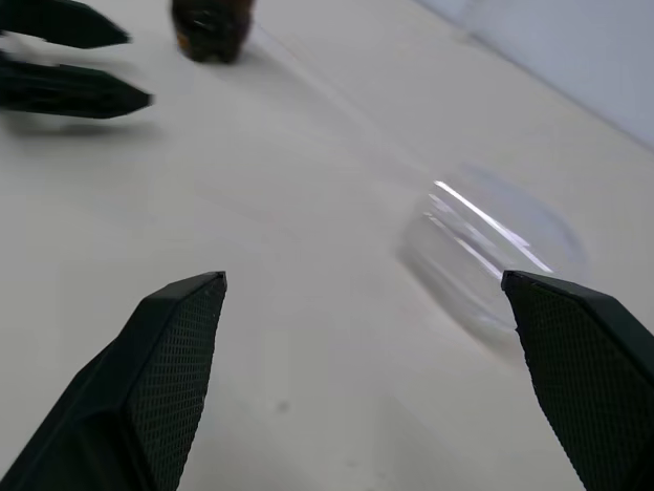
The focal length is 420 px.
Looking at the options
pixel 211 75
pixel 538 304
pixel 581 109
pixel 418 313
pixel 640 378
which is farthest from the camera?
pixel 581 109

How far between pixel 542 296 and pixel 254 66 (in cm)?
35.4

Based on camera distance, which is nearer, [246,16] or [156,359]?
[156,359]

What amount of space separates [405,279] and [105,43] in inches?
10.48

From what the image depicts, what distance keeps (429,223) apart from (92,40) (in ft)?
0.879

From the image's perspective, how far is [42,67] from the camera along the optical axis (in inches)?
8.82

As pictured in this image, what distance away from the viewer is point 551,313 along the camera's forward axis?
82 millimetres

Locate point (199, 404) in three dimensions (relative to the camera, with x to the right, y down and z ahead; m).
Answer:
(-0.026, 0.032, 0.084)

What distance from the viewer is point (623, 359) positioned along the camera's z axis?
0.062m

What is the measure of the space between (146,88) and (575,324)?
0.309 metres

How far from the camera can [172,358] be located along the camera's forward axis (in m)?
0.069

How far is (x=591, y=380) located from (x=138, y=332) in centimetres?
7.5

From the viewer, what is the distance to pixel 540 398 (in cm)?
8.5

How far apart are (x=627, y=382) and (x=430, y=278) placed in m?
0.199

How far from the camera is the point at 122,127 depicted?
0.847 ft

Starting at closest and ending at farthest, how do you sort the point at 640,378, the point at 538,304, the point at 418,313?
the point at 640,378 < the point at 538,304 < the point at 418,313

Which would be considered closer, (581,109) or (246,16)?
(246,16)

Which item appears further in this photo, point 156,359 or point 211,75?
point 211,75

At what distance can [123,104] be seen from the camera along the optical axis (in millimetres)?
246

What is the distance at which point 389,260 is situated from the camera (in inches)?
10.26

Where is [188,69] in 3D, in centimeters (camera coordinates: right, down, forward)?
(-11.3, -14.3, 33.4)

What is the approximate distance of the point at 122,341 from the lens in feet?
0.211

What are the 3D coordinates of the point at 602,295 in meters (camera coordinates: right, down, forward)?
(0.051, 0.009, 0.077)
